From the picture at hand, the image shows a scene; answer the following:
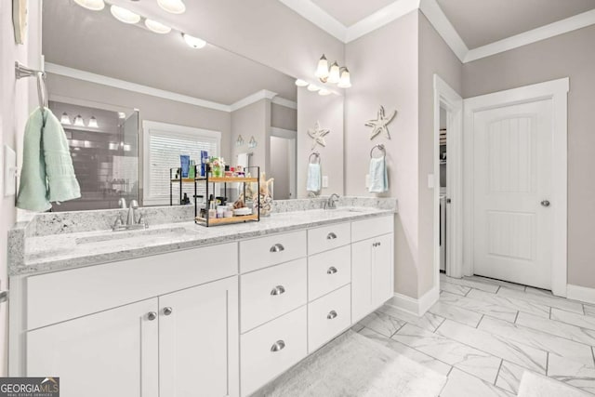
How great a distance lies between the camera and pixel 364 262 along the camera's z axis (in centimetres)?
200

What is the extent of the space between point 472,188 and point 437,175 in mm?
978

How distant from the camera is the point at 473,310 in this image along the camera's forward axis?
7.78 feet

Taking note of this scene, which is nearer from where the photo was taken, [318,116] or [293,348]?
[293,348]

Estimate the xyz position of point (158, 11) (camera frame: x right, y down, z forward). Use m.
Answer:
(-0.77, -1.03, 1.49)

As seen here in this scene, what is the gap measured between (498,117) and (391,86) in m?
1.52

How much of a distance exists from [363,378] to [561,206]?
2.60 m

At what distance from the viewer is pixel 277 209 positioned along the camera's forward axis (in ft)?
7.17

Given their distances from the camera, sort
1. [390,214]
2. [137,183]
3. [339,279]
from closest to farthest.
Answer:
[137,183] < [339,279] < [390,214]

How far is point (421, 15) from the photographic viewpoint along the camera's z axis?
2271 millimetres

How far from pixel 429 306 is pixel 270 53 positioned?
8.28 feet

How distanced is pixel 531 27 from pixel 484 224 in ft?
6.71

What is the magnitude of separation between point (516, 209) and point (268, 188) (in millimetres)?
2752

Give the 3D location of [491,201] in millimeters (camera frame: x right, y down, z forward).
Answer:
(2206, 32, 3084)

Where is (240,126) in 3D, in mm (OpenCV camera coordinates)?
(-394, -493, 1865)

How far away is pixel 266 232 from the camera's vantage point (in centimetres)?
134

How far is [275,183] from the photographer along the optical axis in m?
2.18

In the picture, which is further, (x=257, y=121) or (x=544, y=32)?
(x=544, y=32)

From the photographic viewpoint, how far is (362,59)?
2613 millimetres

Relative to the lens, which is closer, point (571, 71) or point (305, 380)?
point (305, 380)

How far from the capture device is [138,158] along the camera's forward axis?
147 centimetres

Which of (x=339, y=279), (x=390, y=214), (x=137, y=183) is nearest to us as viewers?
(x=137, y=183)

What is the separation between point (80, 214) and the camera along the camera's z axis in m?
1.28
